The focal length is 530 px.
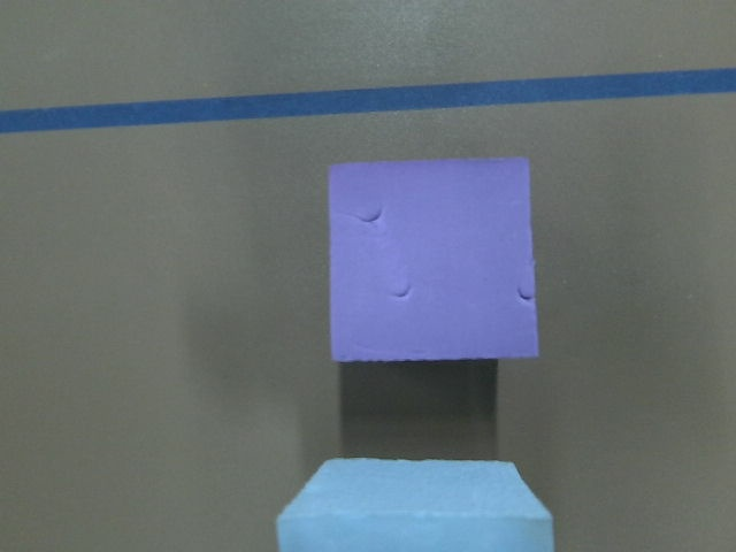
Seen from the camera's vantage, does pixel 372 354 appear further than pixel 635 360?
No

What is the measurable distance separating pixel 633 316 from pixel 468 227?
9.9cm

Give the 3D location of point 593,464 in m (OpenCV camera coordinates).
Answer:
(0.090, 0.076, 0.211)

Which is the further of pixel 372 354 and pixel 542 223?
pixel 542 223

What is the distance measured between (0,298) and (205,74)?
13.1cm

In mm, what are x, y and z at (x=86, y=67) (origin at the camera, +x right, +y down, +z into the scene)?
(-124, -91, 232)

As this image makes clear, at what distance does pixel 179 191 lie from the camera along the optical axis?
0.743 feet

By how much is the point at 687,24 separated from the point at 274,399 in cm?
23.2

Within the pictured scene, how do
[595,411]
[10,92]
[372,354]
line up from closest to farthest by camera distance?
[372,354], [595,411], [10,92]

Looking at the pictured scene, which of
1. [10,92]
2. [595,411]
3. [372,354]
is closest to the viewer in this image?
[372,354]

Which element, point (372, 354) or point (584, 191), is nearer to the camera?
point (372, 354)

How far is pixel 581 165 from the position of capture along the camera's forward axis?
0.718ft

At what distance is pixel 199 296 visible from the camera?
223 millimetres

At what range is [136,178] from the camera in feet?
0.748

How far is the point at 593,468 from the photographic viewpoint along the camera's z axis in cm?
21.1

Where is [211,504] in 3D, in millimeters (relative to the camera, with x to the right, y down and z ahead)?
(-64, 94, 217)

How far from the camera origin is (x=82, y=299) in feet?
0.741

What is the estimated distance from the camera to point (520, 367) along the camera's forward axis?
0.215m

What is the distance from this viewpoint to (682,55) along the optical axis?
8.65 inches

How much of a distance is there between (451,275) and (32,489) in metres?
0.199

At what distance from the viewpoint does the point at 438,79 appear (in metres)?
0.224

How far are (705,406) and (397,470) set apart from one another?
13.9 cm

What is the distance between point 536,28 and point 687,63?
64 millimetres
